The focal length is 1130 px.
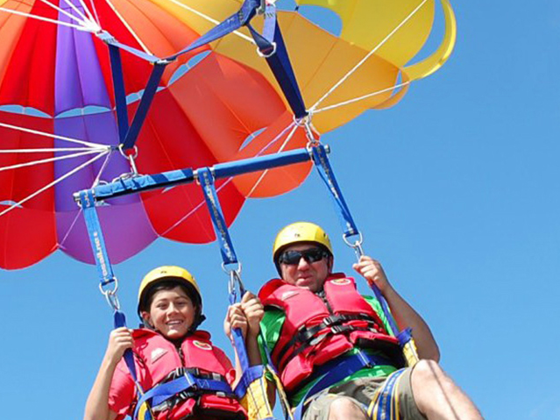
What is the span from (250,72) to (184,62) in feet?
1.37

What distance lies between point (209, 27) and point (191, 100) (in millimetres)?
507

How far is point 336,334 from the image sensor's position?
4.92m

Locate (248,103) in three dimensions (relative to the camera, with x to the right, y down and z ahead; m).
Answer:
(-0.20, -0.67, 7.14)

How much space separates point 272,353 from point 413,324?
64cm

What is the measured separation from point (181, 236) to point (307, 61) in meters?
1.49

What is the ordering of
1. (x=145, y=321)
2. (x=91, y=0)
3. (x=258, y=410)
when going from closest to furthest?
1. (x=258, y=410)
2. (x=145, y=321)
3. (x=91, y=0)

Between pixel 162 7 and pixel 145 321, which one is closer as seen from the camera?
pixel 145 321

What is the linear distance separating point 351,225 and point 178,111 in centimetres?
243

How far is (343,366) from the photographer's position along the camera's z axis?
4843 millimetres

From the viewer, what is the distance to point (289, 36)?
6912mm

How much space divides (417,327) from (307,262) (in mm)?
706

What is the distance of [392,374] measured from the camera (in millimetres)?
4686

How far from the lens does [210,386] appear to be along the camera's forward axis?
489 cm

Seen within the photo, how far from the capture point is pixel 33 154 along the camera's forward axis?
7093 mm

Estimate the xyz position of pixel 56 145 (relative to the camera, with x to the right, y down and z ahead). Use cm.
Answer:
(-143, -41, 719)

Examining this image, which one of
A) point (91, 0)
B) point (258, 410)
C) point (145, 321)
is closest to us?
point (258, 410)

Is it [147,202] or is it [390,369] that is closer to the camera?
[390,369]

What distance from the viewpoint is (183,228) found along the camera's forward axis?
7.55m

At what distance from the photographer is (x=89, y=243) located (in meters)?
7.42

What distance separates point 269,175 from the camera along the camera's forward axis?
24.5 ft

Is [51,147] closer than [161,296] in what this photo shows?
No

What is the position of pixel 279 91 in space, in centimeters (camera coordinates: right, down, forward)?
(-1, -74, 716)
